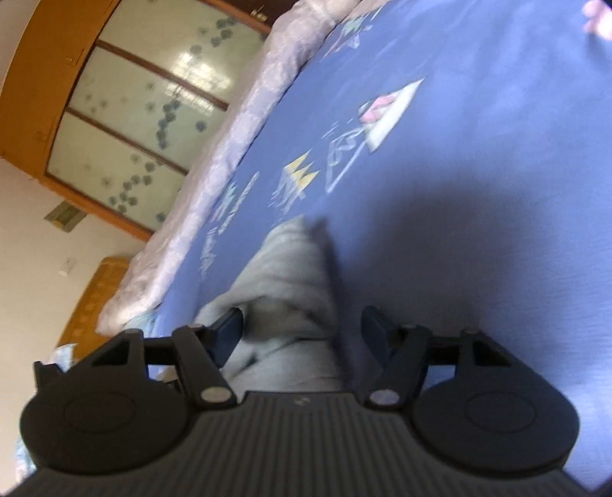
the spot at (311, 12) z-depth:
67.4cm
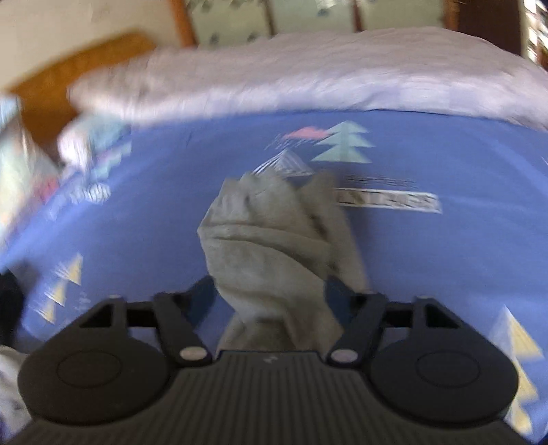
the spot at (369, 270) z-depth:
17.1cm
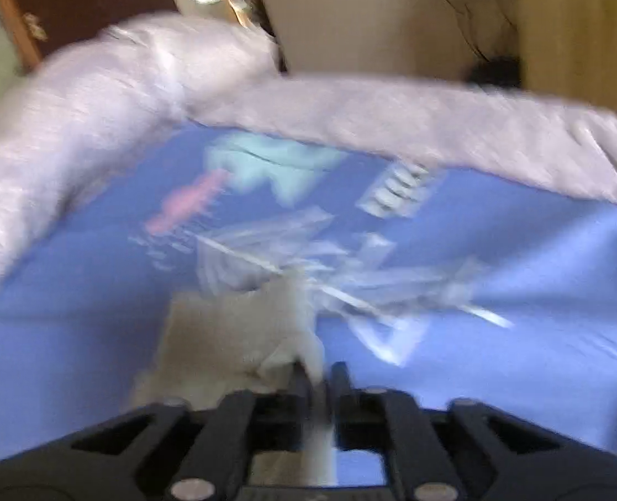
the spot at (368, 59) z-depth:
145.8cm
